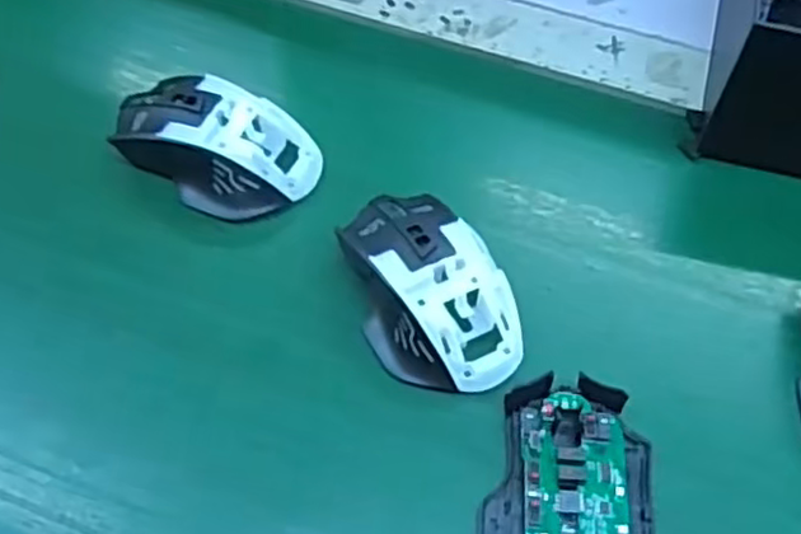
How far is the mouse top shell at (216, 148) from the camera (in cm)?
43.6
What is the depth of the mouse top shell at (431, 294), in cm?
39.5
